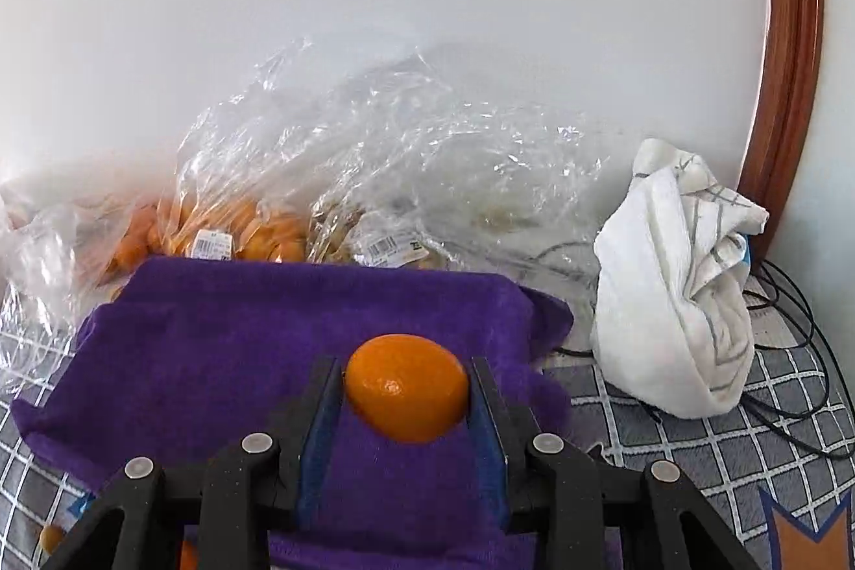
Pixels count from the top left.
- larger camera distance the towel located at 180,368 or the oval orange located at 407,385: The towel
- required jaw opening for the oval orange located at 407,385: 34 mm
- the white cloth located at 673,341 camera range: 196 mm
